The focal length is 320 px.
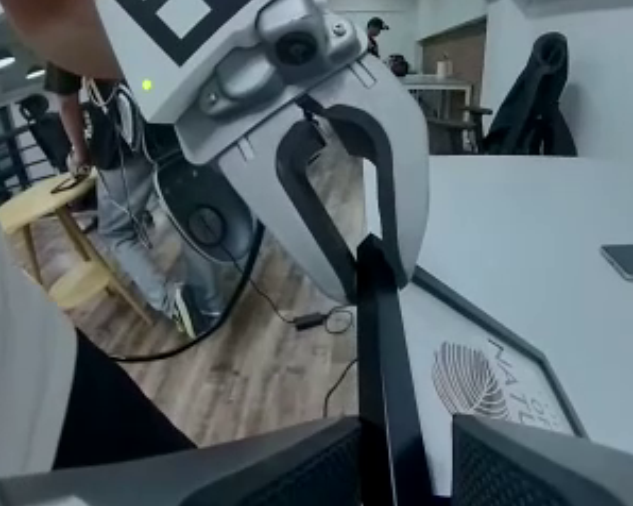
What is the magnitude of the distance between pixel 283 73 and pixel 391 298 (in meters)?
0.119

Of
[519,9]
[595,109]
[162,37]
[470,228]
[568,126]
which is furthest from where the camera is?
[519,9]

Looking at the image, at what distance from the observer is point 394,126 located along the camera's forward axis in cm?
14.4

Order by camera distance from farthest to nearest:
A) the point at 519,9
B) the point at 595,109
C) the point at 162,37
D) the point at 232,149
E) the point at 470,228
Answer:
the point at 519,9 → the point at 595,109 → the point at 470,228 → the point at 232,149 → the point at 162,37

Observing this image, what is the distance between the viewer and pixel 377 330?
133 mm

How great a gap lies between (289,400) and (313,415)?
4.51 inches

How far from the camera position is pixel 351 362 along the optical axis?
1250 mm

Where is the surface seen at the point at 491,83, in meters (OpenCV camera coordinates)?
(1.277, -1.341, 2.037)

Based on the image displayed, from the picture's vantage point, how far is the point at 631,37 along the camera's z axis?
2.436 feet

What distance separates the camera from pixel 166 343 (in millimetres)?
1474

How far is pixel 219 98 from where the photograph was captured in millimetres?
151

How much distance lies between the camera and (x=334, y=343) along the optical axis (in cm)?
135.8

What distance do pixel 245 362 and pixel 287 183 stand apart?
4.373 feet

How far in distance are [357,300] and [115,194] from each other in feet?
4.164

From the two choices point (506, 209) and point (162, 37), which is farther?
point (506, 209)

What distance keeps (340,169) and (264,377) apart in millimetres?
2392

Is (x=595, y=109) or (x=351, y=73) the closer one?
(x=351, y=73)

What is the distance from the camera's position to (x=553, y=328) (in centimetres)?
26.1

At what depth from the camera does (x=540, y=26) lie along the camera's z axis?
4.729ft

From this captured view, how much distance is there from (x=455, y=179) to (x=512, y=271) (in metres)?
0.336

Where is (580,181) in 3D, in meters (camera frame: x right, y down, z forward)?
(0.584, -0.171, 0.547)

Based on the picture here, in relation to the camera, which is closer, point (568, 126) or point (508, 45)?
point (568, 126)

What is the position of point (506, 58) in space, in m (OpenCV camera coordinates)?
(1.260, -1.421, 1.783)
